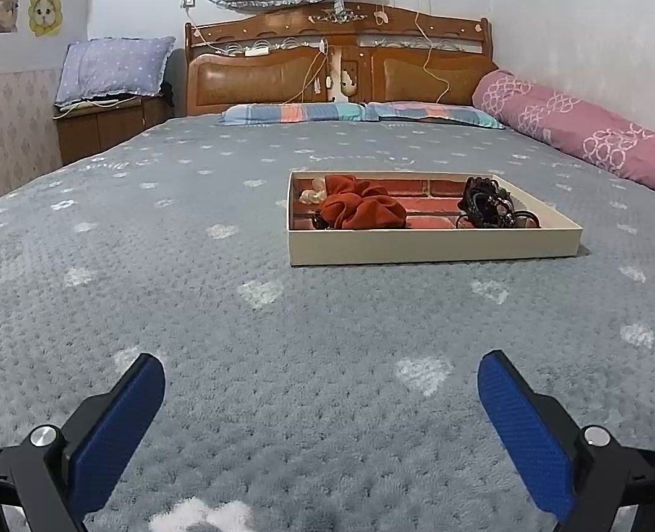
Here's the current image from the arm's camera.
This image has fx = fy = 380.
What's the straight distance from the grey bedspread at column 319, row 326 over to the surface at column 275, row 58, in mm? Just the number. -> 1972
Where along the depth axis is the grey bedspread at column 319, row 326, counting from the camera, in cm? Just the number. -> 27.6
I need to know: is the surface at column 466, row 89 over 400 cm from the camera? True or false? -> false
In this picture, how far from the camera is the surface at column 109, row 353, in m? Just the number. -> 0.231
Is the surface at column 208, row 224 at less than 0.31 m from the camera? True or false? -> false
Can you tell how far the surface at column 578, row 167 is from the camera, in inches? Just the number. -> 33.6
